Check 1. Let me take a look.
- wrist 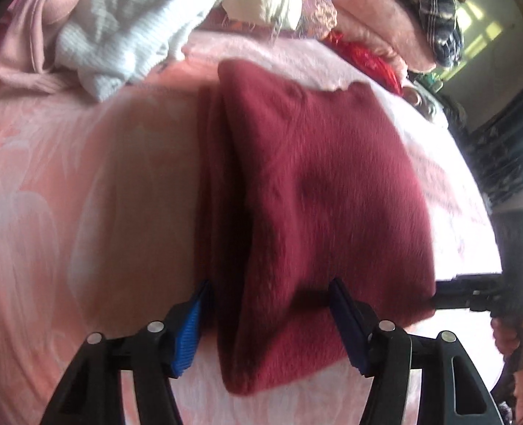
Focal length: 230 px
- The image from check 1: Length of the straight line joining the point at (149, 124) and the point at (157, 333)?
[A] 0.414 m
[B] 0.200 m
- B
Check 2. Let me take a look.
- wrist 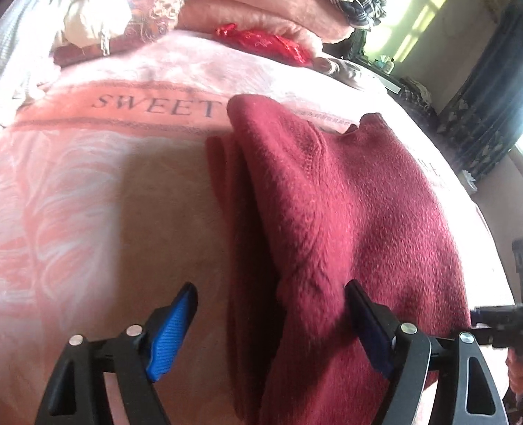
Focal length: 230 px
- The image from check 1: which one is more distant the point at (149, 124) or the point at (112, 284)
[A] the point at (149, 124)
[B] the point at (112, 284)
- A
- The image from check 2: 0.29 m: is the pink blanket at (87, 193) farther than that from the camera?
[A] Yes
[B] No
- B
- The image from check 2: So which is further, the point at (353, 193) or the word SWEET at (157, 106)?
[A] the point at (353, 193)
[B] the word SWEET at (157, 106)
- B
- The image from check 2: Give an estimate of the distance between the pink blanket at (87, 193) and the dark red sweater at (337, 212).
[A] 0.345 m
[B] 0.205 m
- B
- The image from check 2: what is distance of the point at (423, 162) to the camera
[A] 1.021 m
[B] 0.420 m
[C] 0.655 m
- B
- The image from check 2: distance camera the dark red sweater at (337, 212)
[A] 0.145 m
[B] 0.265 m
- A
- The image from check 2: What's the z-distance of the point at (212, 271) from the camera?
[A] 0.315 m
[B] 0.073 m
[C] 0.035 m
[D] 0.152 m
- D
